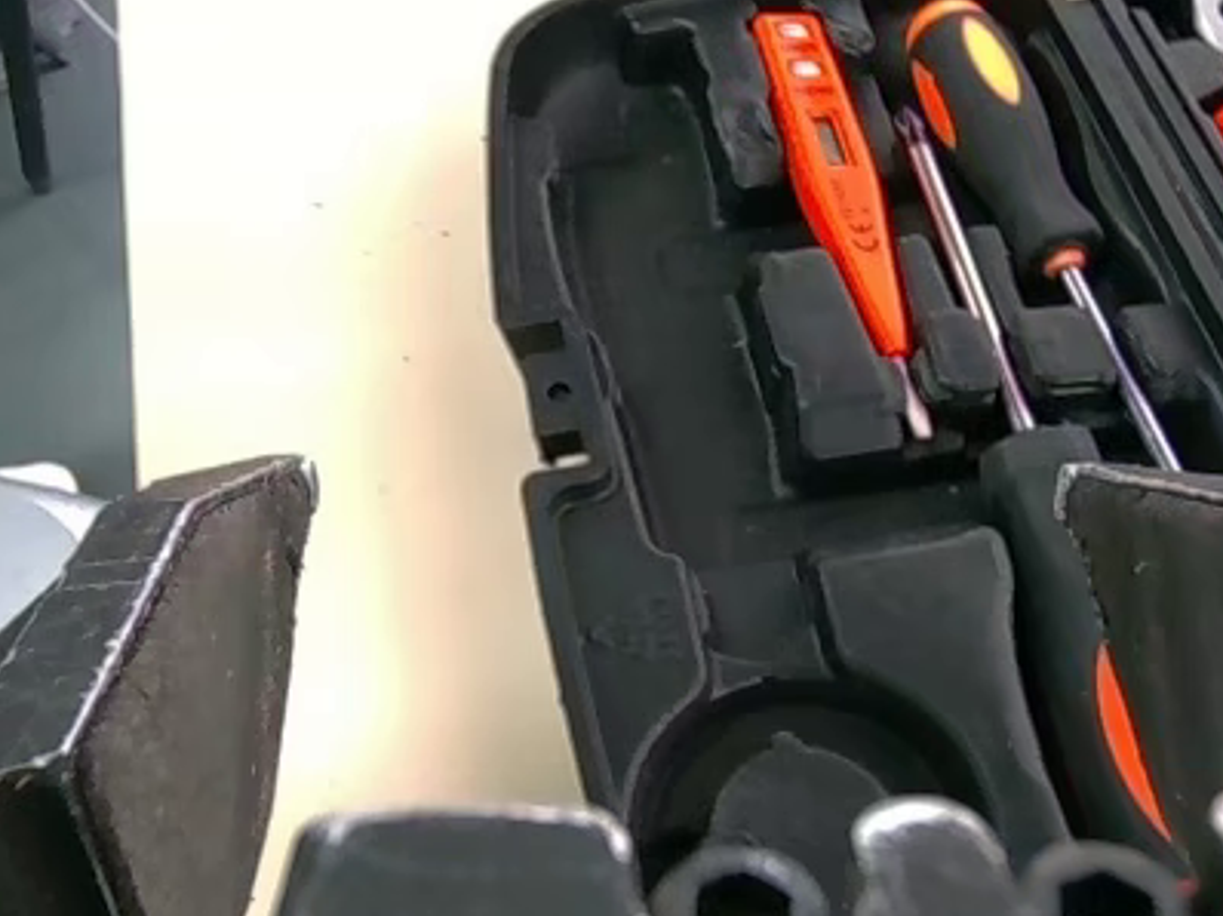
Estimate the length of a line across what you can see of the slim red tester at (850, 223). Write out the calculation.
Physical span ≈ 1.7 cm
Edge pixels: (814, 236), (887, 211)
Apparent span = √((887 − 814)² + (236 − 211)²) = 77 px
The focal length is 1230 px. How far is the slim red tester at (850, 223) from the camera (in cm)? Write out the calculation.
Depth = focal length × physical span / apparent span = 1230 × 1.7 / 77 = 27.2 cm
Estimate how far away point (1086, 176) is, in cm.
26.8
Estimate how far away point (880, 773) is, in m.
0.203
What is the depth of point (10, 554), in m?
0.398
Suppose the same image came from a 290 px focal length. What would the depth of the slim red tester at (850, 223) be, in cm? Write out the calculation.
Depth = focal length × physical span / apparent span = 290 × 1.7 / 77 = 6.4 cm
